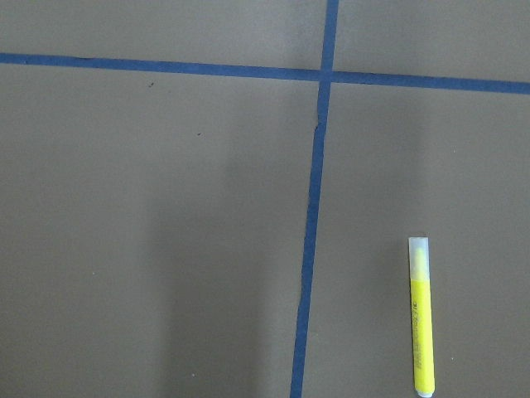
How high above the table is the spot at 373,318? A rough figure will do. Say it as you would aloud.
Zero millimetres.
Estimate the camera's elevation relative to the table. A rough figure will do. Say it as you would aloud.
Three hundred forty-two millimetres.
